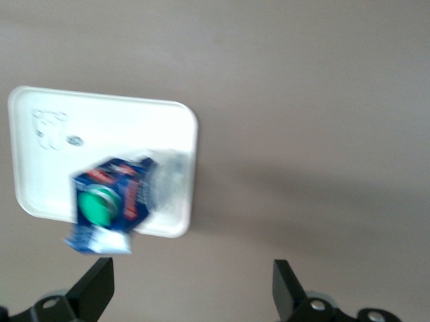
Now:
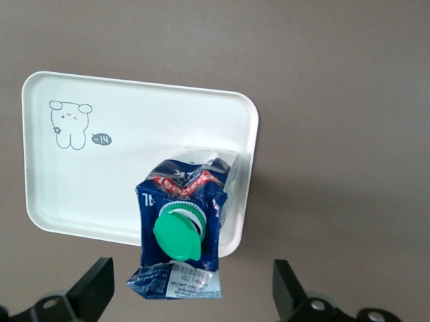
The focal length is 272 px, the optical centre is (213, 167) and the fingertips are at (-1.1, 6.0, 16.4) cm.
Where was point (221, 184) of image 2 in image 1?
[137, 176]
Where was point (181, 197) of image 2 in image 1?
[106, 184]
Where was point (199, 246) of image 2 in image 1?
[110, 218]
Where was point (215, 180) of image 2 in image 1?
[133, 173]
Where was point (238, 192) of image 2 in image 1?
[185, 183]
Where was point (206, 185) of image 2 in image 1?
[122, 177]
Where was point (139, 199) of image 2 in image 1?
[75, 186]
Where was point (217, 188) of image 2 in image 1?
[129, 178]
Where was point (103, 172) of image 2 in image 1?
[77, 168]
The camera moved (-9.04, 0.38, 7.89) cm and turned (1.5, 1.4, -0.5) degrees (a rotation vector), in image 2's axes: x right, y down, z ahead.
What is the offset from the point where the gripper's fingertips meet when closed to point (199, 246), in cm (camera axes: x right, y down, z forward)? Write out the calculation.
In image 1: (110, 218)
Lens distortion: small
Without the rotation = (110, 218) rotated by (-1.5, -1.4, 0.5) degrees = (101, 225)
Disparity in x = 101 - 199 = -98 px
Pixels from centre = 101 - 213 = -112 px
Depth = (focal length * move right - pixels from centre * move ahead) / disparity = (272 * (-9.04) - (-112) * 7.89) / (-98) = (-2458.88 - (-883.68)) / (-98) = -1575.2 / (-98) = 16.1 cm
Right of the camera = (x - centre x) * depth / focal length = (199 - 213) * 16.1 / 272 = -0.8 cm
Down from the camera = (y - centre y) * depth / focal length = (246 - 167) * 16.1 / 272 = 4.7 cm
From the fingertips = (right, down, depth) - fingertips = (-0.8, 4.7, 16.1) - (-1.1, 6.0, 16.4) = (0.3, -1.3, -0.3) cm
Between the fingers? maybe
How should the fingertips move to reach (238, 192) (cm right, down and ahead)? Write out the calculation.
In image 1: (185, 183)
Lens distortion: small
Without the rotation = (185, 183) rotated by (-1.5, -1.4, 0.5) degrees = (178, 190)
Disparity in x = 178 - 238 = -60 px
Pixels from centre = 178 - 213 = -35 px
Depth = (focal length * move right - pixels from centre * move ahead) / disparity = (272 * (-9.04) - (-35) * 7.89) / (-60) = (-2458.88 - (-276.15)) / (-60) = -2182.73 / (-60) = 36.4 cm
Right of the camera = (x - centre x) * depth / focal length = (238 - 213) * 36.4 / 272 = 3.3 cm
Down from the camera = (y - centre y) * depth / focal length = (192 - 167) * 36.4 / 272 = 3.3 cm
From the fingertips = (right, down, depth) - fingertips = (3.3, 3.3, 36.4) - (-1.1, 6.0, 16.4) = (4.4, -2.7, 20.0) cm
Between the fingers? no
